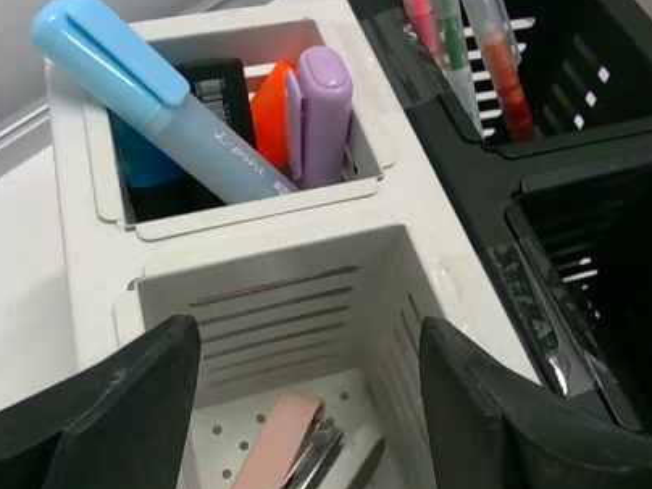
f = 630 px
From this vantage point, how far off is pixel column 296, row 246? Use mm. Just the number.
169
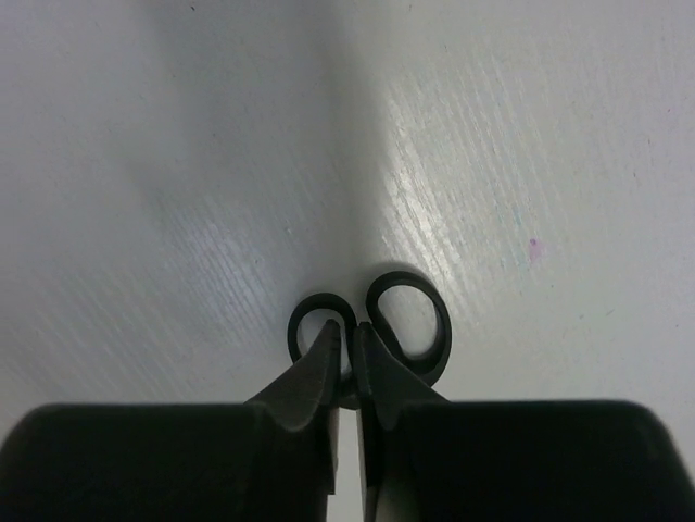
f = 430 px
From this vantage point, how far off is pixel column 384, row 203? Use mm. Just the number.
140
